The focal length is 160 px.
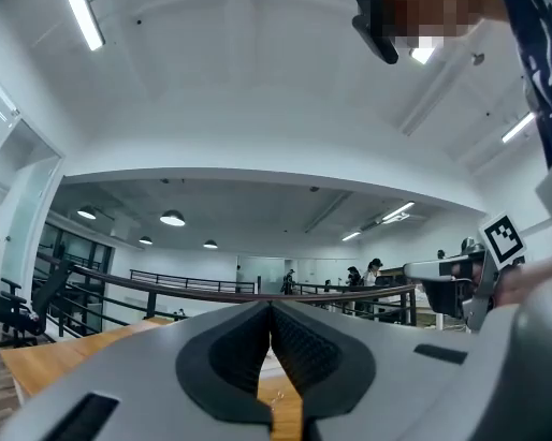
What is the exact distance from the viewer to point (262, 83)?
2.00 metres

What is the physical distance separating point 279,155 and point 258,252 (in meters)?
4.76

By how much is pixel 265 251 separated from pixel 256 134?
4793mm

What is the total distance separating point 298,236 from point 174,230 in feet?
16.47

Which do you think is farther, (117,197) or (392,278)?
(117,197)

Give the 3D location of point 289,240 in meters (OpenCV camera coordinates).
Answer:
(0.520, 0.787, 6.209)

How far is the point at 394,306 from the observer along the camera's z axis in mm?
1562

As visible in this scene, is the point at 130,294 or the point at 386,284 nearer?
the point at 386,284

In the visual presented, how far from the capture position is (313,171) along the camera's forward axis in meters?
1.64

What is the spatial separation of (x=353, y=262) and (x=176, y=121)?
22.726ft

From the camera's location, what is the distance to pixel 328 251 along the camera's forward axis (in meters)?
6.16

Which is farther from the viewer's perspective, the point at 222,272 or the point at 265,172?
the point at 222,272

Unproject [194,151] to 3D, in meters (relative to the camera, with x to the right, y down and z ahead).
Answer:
(-0.859, -0.742, 1.545)

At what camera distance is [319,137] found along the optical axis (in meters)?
1.84

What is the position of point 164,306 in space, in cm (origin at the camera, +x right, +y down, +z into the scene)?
(-462.5, 361.3, 544.7)

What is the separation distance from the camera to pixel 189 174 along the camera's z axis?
5.130 feet

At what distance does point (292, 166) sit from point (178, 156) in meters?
1.22

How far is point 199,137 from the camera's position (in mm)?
1623

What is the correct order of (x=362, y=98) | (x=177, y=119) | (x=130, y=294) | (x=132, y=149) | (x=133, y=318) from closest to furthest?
(x=132, y=149), (x=177, y=119), (x=362, y=98), (x=133, y=318), (x=130, y=294)

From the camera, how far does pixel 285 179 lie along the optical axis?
1687mm

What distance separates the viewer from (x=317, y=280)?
5740 mm

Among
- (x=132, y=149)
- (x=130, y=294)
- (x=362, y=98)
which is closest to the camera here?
(x=132, y=149)

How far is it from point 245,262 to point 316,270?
273.7 centimetres
